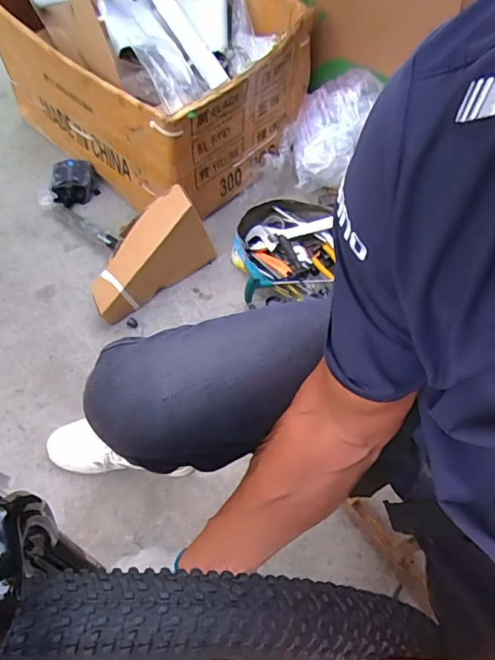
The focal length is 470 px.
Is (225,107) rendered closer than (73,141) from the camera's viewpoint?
Yes

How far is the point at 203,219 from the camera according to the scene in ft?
3.643

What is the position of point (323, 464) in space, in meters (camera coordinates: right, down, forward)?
(0.068, 0.123, 0.426)

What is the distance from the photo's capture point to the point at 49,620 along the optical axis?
242mm

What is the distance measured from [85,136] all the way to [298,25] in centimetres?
49.6

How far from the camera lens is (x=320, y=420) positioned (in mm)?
420

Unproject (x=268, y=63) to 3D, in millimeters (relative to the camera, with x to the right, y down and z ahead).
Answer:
(36, -500, 921)

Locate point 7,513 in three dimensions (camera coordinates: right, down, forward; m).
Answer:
(-0.133, 0.102, 0.244)

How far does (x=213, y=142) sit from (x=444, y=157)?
830mm

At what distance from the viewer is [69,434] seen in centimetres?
81.4

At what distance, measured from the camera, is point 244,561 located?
0.456 meters

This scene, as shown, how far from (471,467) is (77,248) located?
3.081 feet

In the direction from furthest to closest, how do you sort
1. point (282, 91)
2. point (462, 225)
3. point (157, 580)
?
1. point (282, 91)
2. point (157, 580)
3. point (462, 225)

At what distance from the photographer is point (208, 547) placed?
466 mm

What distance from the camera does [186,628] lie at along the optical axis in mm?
253

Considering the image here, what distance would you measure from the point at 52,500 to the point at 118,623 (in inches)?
25.81

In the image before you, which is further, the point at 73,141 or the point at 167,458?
the point at 73,141

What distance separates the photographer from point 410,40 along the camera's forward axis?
3.788 feet

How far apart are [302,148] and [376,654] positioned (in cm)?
95.0

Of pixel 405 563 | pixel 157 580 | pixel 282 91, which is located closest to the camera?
pixel 157 580

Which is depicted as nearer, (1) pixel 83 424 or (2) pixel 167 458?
(2) pixel 167 458

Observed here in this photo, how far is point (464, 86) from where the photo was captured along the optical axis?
0.646ft

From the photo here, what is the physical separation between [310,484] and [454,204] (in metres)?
0.297
